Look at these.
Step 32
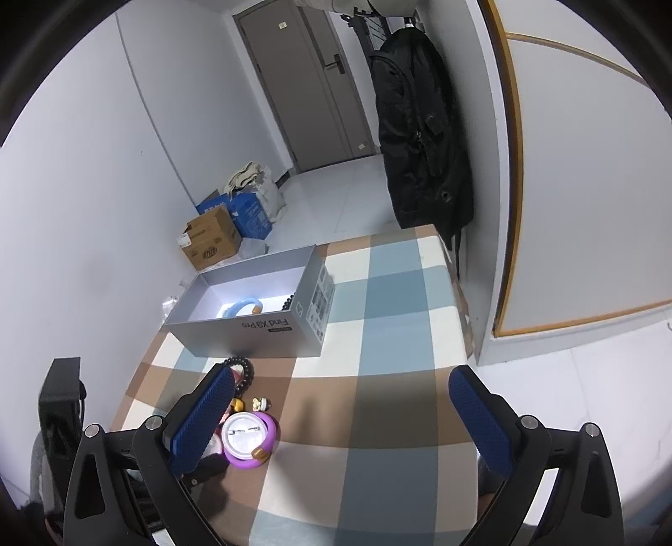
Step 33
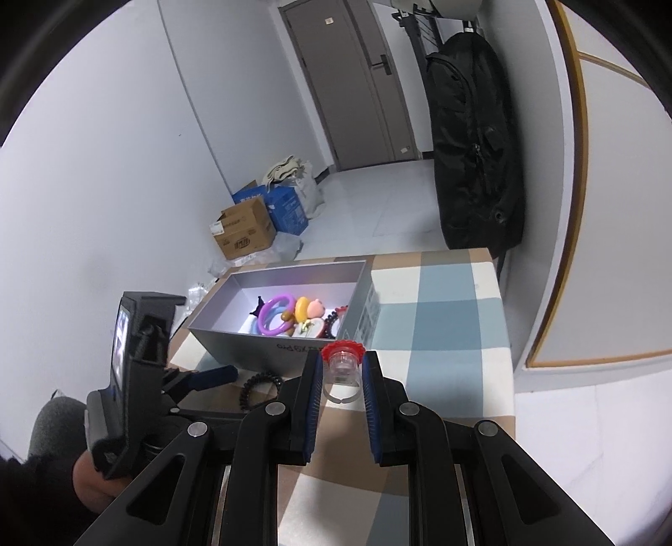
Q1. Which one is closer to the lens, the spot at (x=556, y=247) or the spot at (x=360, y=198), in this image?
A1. the spot at (x=556, y=247)

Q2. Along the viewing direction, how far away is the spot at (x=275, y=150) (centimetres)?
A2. 168.1 centimetres

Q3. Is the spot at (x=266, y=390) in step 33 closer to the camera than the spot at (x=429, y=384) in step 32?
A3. no

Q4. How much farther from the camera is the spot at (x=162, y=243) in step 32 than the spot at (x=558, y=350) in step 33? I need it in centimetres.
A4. 67.1 centimetres

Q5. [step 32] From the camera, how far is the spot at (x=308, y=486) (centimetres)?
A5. 14.7 centimetres

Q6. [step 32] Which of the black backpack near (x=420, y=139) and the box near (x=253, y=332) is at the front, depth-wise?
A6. the box

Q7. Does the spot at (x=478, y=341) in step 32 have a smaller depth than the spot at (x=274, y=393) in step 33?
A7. no

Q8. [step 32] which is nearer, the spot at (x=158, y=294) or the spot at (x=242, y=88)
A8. the spot at (x=158, y=294)

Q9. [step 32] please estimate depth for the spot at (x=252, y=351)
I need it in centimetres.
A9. 24.9 centimetres

